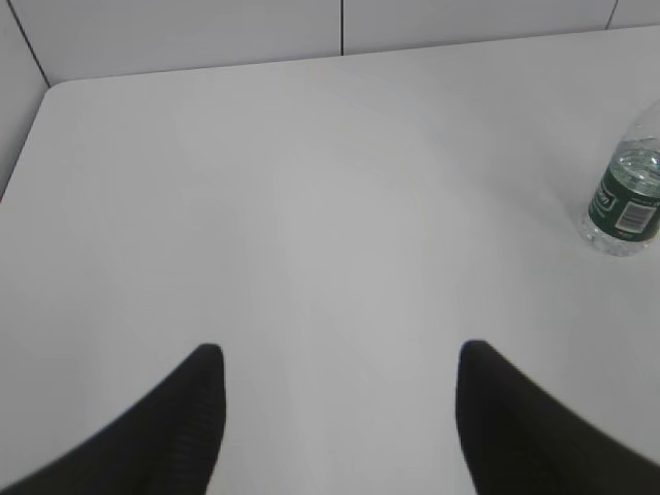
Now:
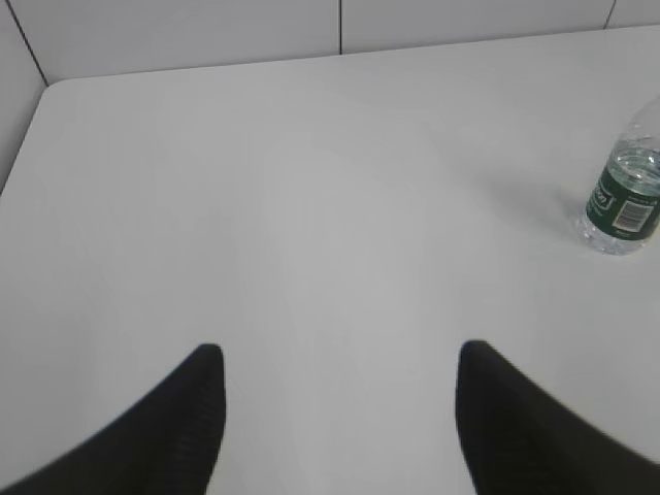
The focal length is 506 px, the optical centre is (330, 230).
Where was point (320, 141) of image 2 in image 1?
[321, 142]
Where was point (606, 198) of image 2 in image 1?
[609, 199]
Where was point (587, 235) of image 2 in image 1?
[589, 236]
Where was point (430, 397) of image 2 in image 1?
[431, 399]
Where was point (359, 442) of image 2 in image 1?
[359, 444]
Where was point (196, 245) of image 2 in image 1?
[197, 246]
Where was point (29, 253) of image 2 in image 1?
[30, 254]
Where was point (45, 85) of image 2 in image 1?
[47, 86]
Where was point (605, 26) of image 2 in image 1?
[607, 27]
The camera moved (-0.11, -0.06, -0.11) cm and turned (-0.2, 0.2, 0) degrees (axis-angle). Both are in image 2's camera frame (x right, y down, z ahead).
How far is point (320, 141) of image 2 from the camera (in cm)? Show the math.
Match in image 1: (321, 142)
Lens distortion: small
Corrected for the turn = (321, 142) rotated by (0.2, -0.2, 0) degrees = (319, 140)
Shift in x = 319 − 320 = -1 px, too small to triangulate
Estimated depth ≈ 56.3 cm
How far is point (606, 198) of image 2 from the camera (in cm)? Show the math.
Match in image 1: (609, 199)
Lens distortion: small
Corrected for the turn = (609, 199) rotated by (0.2, -0.2, 0) degrees = (607, 197)
Shift in x = 607 − 606 = 1 px, too small to triangulate
Estimated depth ≈ 43.4 cm
